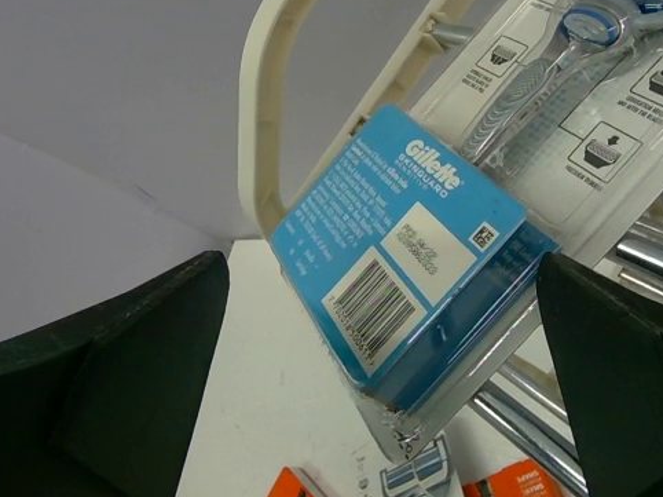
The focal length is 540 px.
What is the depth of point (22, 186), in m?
0.671
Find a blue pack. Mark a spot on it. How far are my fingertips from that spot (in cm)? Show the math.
Where the fingertips would meet: pixel (371, 254), depth ≈ 14.9 cm
Blue pack: pixel (405, 251), depth ≈ 16.4 cm
Ahead = object depth - fingertip depth = 16.4 - 14.9 = 1.5 cm
Right of the fingertips ≈ 1.0 cm
Down from the fingertips ≈ 0.1 cm
Straight-line distance = sqrt(ahead^2 + right^2 + down^2) = sqrt(1.5^2 + 1.0^2 + 0.1^2) = 1.8 cm
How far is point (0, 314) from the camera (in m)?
0.642
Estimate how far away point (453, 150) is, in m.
0.176
